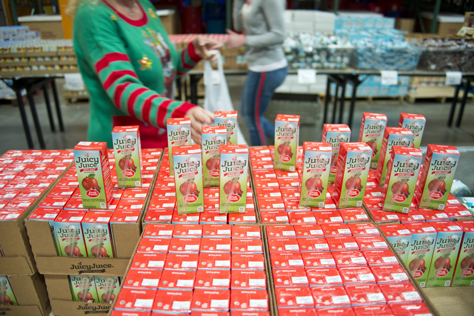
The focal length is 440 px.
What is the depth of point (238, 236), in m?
0.768
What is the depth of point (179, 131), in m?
0.882
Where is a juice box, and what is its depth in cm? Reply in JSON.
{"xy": [188, 178], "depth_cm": 79.2}
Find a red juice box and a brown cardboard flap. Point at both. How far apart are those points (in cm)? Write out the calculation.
Red juice box: at (401, 178), depth ≈ 82.0 cm
Brown cardboard flap: at (82, 265), depth ≈ 79.1 cm
Gap across the image ≈ 61.0 cm
Depth gap = 82.0 - 79.1 = 2.9 cm
Distance = √(gap across the image² + depth gap²) = √(61.0² + 2.9²) = 61.1 cm
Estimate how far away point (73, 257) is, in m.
0.786
